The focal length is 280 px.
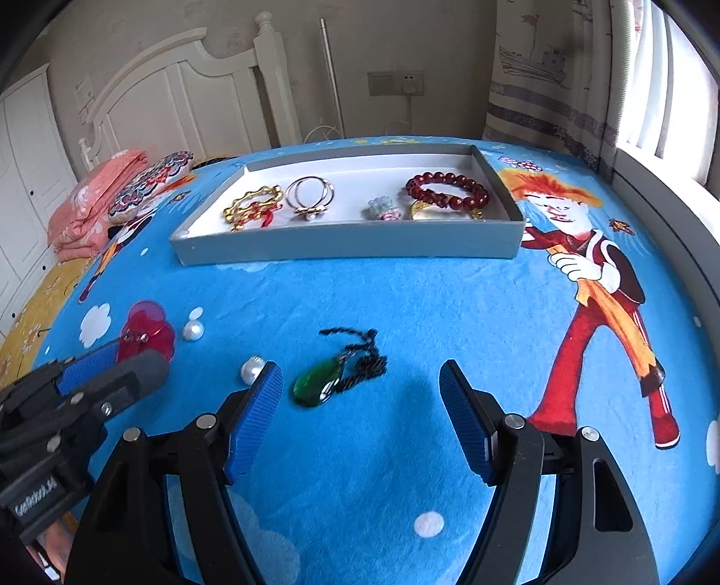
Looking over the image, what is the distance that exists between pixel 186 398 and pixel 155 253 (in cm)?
21.8

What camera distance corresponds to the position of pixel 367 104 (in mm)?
747

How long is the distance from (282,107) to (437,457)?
0.981 m

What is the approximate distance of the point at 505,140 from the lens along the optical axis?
0.484 m

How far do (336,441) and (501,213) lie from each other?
7.93 inches

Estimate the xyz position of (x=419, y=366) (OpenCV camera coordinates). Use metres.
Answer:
(0.030, 0.035, 0.138)

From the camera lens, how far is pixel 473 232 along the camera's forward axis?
0.546 feet

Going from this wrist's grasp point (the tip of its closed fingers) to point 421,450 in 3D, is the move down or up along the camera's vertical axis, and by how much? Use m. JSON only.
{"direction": "down", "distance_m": 0.032}

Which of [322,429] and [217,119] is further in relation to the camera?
[217,119]

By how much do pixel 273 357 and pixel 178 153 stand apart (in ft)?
3.243

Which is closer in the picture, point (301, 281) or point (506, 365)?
point (506, 365)

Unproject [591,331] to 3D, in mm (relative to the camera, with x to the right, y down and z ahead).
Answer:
(146, 22, 131)

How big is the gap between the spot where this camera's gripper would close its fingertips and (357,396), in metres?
0.013

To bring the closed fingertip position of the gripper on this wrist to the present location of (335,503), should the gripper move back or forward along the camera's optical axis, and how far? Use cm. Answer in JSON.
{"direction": "back", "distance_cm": 3.2}

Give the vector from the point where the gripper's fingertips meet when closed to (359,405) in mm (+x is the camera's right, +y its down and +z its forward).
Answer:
(-2, 16, -1)

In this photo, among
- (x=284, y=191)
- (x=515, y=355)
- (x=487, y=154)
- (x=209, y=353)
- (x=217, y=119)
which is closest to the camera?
(x=515, y=355)

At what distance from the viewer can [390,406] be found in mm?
126

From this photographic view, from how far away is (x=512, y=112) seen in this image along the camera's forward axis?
0.434 meters

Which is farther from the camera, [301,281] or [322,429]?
[301,281]

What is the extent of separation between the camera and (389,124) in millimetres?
788

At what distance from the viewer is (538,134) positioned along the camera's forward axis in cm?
43.2

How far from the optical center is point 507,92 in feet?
1.383

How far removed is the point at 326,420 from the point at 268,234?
133 mm

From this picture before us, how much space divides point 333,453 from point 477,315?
4.29 inches

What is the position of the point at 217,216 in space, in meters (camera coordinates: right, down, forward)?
(-0.160, -0.091, 0.269)

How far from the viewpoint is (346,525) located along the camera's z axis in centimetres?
8.9

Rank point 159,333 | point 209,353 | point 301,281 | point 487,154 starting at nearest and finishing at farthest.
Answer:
point 159,333, point 209,353, point 301,281, point 487,154
